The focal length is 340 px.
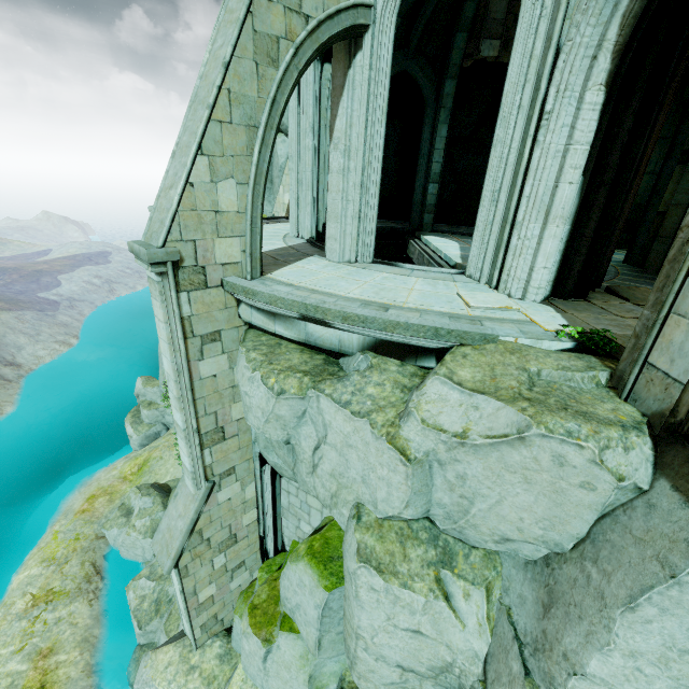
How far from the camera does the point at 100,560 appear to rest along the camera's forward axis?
16094mm

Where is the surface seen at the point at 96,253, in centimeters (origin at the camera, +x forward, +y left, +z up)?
(5916, 4261, 1562)

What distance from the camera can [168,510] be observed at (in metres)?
7.72

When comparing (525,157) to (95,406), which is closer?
(525,157)

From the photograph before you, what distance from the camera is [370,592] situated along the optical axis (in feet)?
12.6

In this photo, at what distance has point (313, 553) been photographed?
629 centimetres

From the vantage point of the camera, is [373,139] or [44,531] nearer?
[373,139]

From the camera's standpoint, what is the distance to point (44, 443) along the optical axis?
25.9 m

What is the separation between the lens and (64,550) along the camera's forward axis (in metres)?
16.1

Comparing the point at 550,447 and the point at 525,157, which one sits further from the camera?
the point at 525,157

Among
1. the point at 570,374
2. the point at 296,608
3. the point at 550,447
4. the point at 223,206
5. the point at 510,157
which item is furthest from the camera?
the point at 296,608

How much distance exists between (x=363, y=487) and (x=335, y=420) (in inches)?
34.6

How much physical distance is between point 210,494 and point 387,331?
18.5ft

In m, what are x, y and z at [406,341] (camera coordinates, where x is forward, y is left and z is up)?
(4.86, -0.87, 0.04)

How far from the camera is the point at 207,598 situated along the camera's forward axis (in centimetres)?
859

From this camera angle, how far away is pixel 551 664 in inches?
114

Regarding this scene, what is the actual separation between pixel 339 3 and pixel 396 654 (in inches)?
370

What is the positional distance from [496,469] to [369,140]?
6.63 m

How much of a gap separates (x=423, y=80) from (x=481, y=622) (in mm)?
15993

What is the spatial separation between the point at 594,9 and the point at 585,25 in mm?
209

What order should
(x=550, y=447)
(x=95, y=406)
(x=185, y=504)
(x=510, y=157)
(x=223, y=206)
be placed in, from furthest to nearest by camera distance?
(x=95, y=406) > (x=185, y=504) > (x=510, y=157) > (x=223, y=206) > (x=550, y=447)

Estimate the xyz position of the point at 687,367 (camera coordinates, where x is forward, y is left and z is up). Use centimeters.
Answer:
(284, -282, -19)

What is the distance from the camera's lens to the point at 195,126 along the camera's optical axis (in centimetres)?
512
